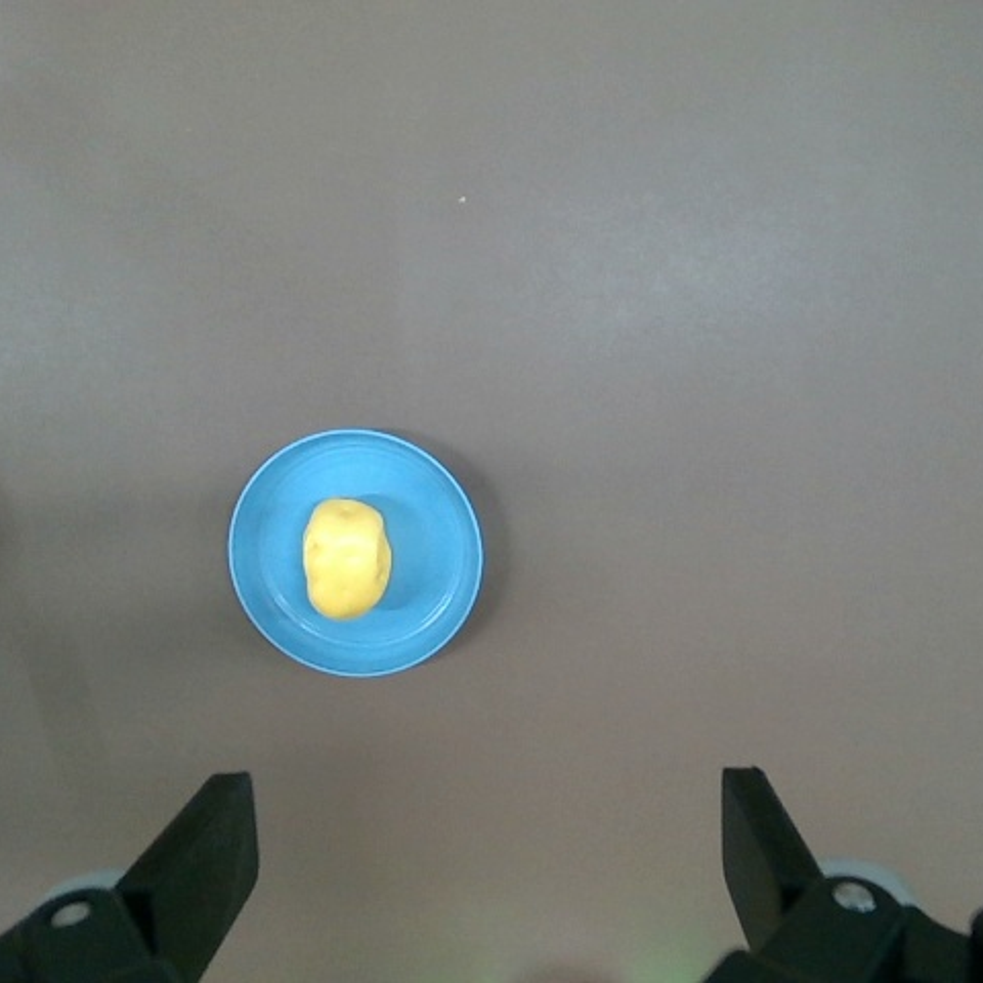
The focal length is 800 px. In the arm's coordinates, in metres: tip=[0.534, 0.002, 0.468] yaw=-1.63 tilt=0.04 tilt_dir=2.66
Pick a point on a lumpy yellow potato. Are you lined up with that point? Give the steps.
Lumpy yellow potato: pixel (347, 551)
Where the gripper would land: (533, 477)
Offset right in the image ~ -0.137 m
Offset up in the image ~ -0.048 m
Image right, in the arm's axes = (cos(yaw), sin(yaw)) = (cos(-1.63), sin(-1.63)) = (-0.059, -0.998)
Image up, in the arm's axes = (-sin(yaw), cos(yaw)) = (0.998, -0.059)
Move = offset right * image right + offset up * image up = -0.137 * (-0.059, -0.998) + (-0.048) * (0.998, -0.059) = (-0.040, 0.140) m
Goal = tip + move = (0.534, 0.002) + (-0.040, 0.140) = (0.494, 0.142) m
Length of the move = sqrt((-0.040)**2 + 0.140**2) = 0.146 m
Lined up (within 0.02 m)? 0.146 >= 0.02, so no
